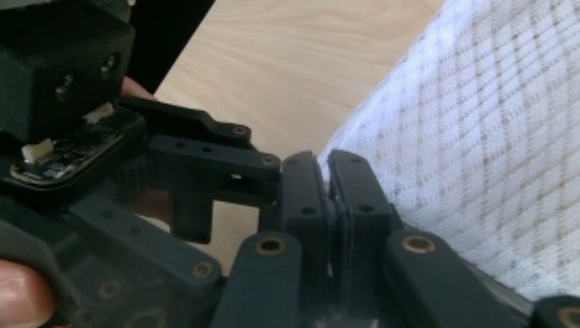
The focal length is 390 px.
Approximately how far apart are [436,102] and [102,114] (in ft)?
0.413

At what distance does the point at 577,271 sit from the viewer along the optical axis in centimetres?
11.2

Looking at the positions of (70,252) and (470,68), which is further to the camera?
(470,68)

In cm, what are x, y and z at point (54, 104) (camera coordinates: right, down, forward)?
(-7.0, -1.8, 11.4)

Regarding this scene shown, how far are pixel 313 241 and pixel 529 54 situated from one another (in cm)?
12.1

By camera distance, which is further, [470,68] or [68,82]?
[470,68]

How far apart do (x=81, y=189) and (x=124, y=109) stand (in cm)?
4.2

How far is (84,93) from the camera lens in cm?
12.4

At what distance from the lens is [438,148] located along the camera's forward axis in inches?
5.76

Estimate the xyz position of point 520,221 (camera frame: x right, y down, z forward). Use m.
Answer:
(0.069, 0.017, 0.116)

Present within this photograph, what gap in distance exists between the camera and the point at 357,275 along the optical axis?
77 millimetres

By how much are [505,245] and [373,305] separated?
2.33 inches

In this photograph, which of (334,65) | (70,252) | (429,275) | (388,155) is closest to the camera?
(429,275)

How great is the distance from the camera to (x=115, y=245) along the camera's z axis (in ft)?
0.318

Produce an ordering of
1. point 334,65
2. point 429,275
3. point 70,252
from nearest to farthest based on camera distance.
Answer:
point 429,275
point 70,252
point 334,65

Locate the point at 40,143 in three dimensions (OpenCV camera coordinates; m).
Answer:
(-0.078, -0.006, 0.119)

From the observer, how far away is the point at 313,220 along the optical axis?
0.075 meters

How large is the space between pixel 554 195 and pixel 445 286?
0.092m

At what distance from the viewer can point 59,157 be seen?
0.122m

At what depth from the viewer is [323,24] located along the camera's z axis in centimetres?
25.7

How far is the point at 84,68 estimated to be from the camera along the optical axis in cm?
11.7

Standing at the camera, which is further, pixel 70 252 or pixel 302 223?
pixel 70 252

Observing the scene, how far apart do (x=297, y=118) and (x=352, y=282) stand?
16.7 cm
